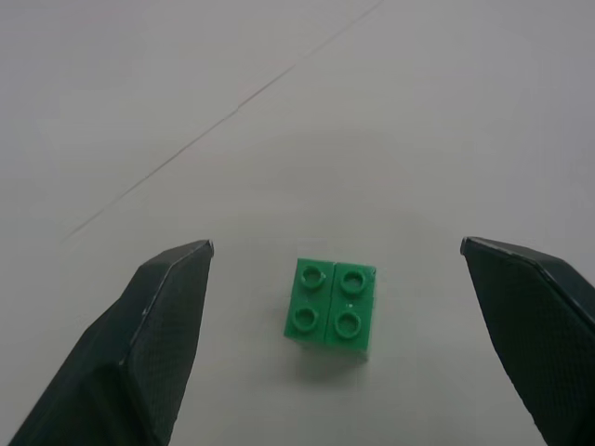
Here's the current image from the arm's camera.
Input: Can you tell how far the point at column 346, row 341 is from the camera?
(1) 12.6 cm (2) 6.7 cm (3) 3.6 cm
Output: 1
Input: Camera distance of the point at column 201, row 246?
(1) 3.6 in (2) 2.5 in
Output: 1
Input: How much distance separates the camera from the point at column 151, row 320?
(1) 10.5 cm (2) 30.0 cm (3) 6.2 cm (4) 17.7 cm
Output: 3
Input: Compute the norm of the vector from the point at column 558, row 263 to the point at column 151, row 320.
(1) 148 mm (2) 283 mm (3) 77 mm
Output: 3
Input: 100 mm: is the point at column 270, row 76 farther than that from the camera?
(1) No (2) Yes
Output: 2
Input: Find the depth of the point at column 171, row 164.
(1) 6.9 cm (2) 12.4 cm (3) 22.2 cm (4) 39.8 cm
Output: 3
